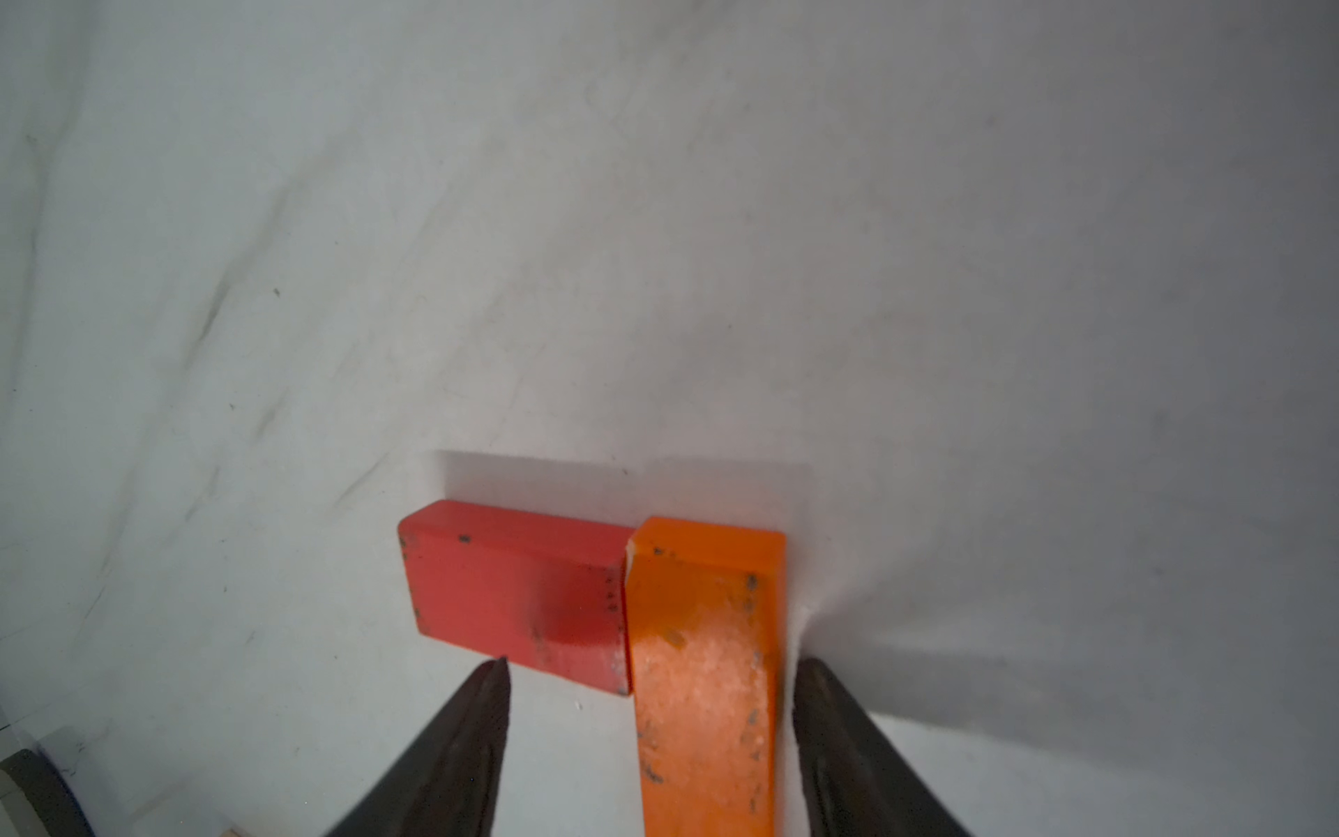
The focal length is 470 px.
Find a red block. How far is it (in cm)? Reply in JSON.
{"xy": [513, 577], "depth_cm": 10.0}
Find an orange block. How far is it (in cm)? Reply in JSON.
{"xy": [704, 591], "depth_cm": 8.2}
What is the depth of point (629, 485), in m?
0.100
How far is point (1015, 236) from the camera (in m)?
0.065
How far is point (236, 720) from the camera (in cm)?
20.9
